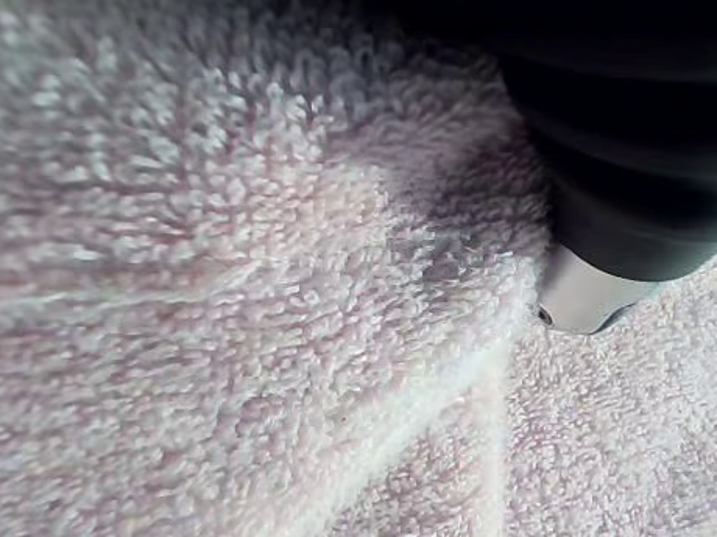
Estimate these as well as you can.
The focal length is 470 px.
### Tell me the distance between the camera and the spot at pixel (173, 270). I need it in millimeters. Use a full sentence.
The spot at pixel (173, 270) has a depth from the camera of 81 millimeters.

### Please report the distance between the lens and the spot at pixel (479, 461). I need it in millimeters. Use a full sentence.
The range from the camera to the spot at pixel (479, 461) is 92 millimeters.

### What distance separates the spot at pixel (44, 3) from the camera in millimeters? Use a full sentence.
The estimated depth of the spot at pixel (44, 3) from the camera is 70 millimeters.

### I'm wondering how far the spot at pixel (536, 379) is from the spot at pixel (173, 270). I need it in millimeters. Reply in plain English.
Straight-line distance, the spot at pixel (173, 270) to the spot at pixel (536, 379): 78 millimeters.

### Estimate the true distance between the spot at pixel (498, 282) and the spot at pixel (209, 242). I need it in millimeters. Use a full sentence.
The real-world distance between the spot at pixel (498, 282) and the spot at pixel (209, 242) is approximately 48 millimeters.

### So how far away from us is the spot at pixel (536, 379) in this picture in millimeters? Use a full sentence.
The depth of the spot at pixel (536, 379) is 103 millimeters.

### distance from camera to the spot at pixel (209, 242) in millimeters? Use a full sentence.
The spot at pixel (209, 242) is at a depth of 81 millimeters.

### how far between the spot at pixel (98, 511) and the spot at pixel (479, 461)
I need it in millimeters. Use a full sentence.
The real-world distance between the spot at pixel (98, 511) and the spot at pixel (479, 461) is approximately 70 millimeters.

